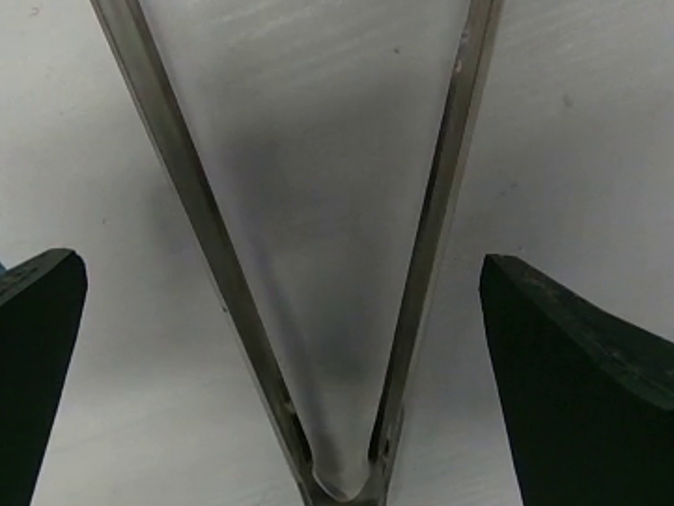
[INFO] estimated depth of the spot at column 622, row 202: 182 millimeters
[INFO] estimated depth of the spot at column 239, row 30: 160 millimeters
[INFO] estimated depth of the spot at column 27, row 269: 132 millimeters
